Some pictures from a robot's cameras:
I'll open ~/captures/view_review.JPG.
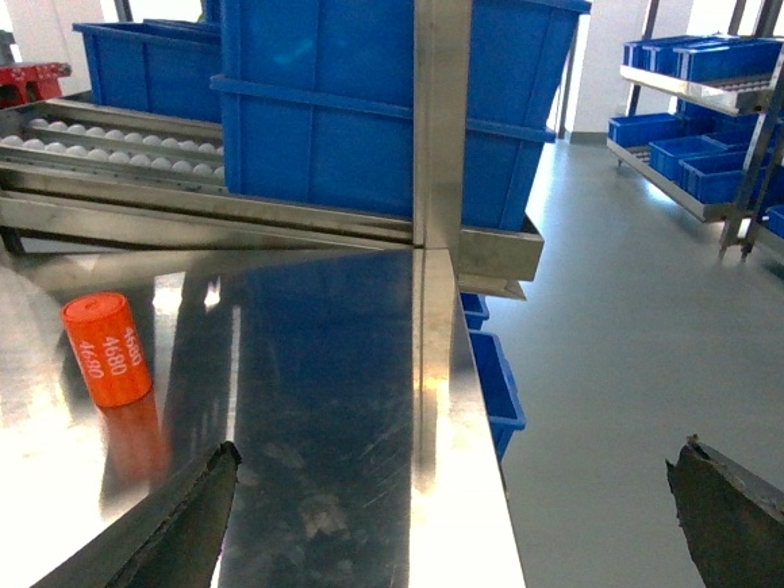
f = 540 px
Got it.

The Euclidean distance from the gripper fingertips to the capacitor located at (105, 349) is 39.6 centimetres.
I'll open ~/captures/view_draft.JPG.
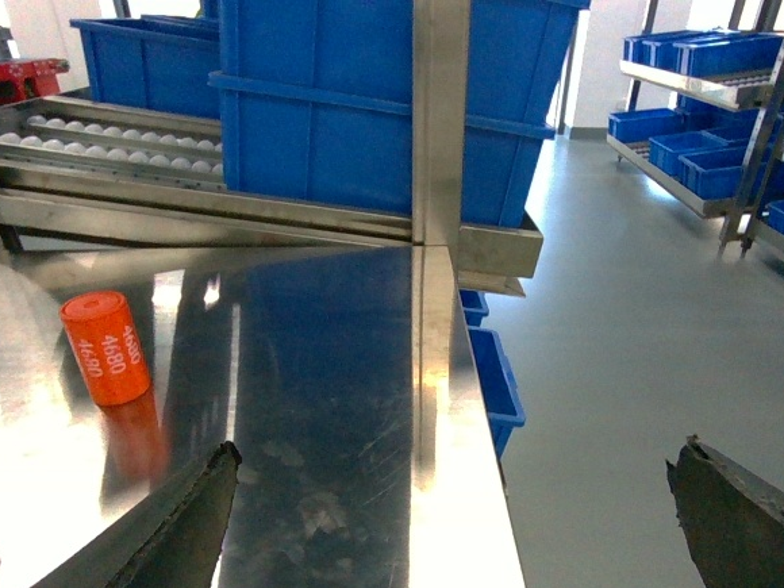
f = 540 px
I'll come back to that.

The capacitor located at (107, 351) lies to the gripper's left.
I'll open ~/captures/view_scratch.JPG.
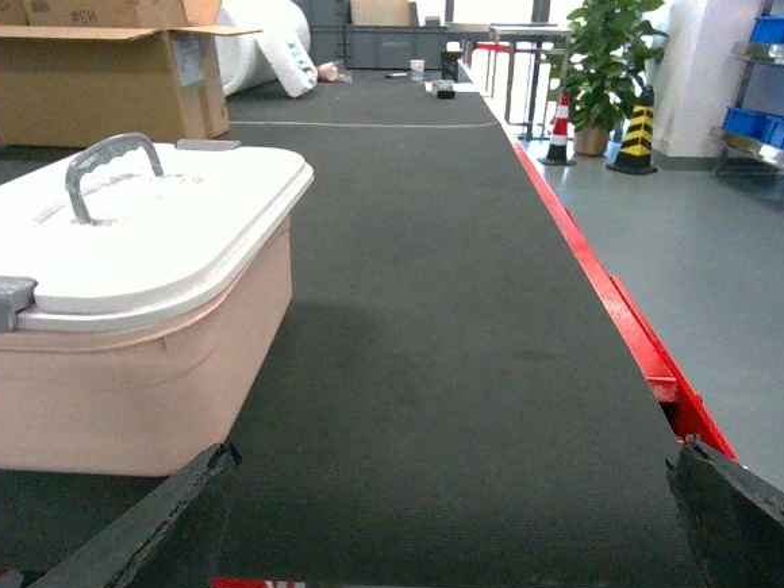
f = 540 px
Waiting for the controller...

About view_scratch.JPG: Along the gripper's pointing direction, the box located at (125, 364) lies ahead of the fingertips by 17.8 centimetres.
